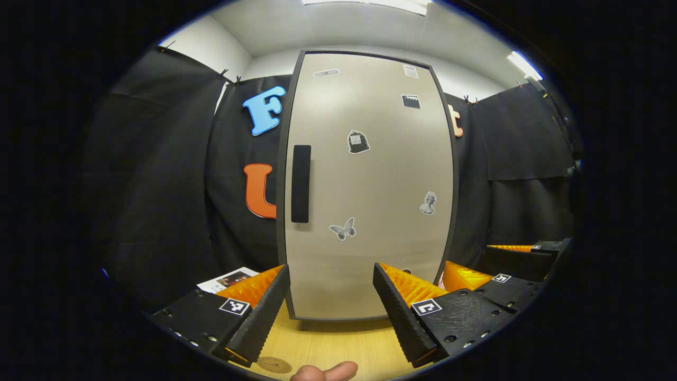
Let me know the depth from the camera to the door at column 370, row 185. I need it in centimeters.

29.9 centimeters

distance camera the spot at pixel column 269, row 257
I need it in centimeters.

74.0 centimeters

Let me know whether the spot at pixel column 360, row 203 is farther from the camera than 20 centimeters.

Yep

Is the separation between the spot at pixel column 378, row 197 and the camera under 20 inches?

Yep

